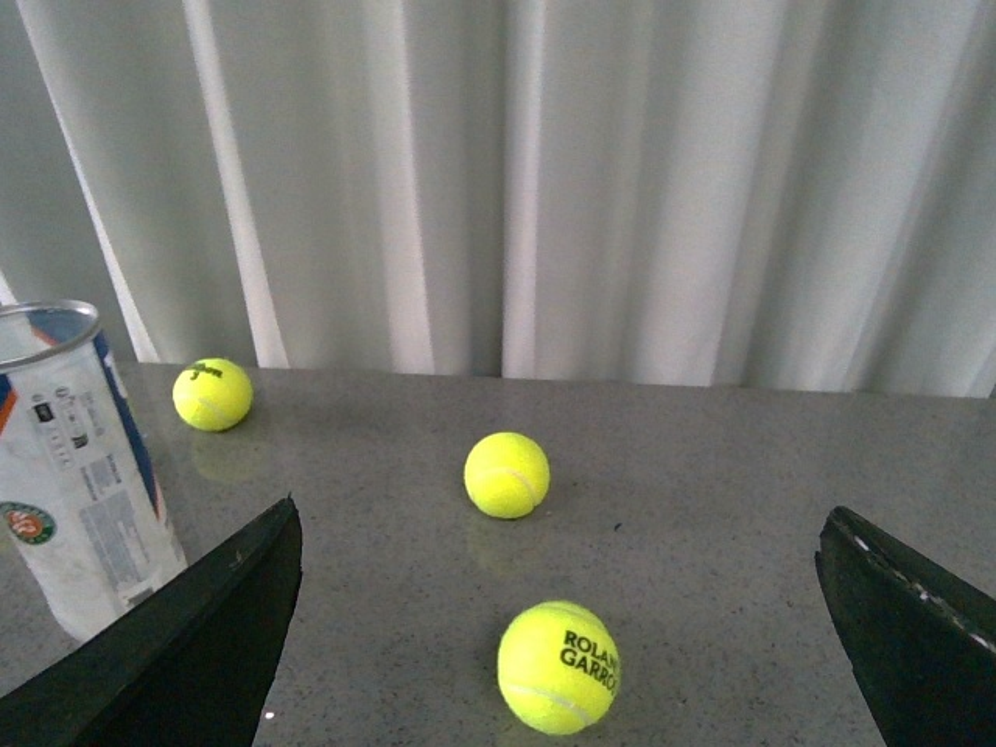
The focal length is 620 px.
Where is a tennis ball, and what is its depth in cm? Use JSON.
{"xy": [557, 654], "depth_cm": 32.3}
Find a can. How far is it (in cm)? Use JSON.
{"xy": [84, 517], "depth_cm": 33.0}
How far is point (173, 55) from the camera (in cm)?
56.1
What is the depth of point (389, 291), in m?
0.671
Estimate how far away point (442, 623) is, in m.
0.412
